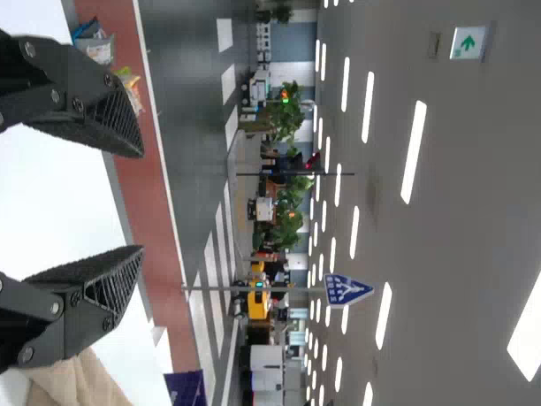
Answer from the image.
distance from camera to pixel 218,192?
A: 6.0 m
B: 3.0 m
A

Where along the depth axis is pixel 527,59, counting from the camera?
A: 2.3 m
B: 4.7 m
A

Range to pixel 523,84?
A: 2.3 m
B: 4.8 m
A

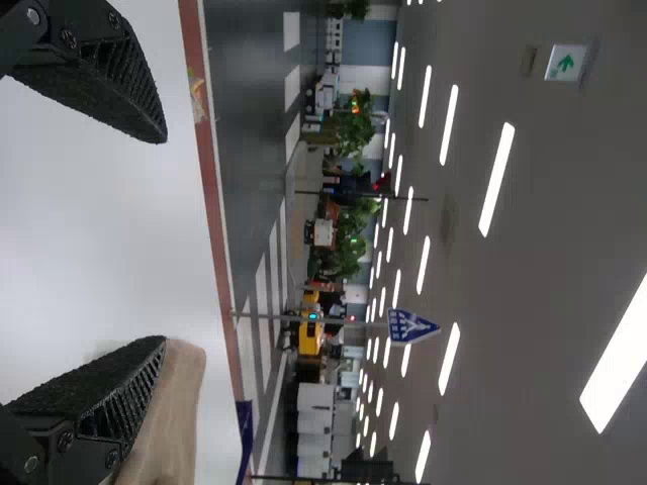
distance from camera to pixel 516,128?
A: 7.5 m
B: 3.9 m
C: 27.8 m
D: 14.5 m
B

Where along the depth axis is pixel 203,453, counting from the camera?
A: 1.3 m
B: 0.7 m
B

Range to pixel 318,76?
A: 37.3 m
B: 11.9 m
C: 21.1 m
B

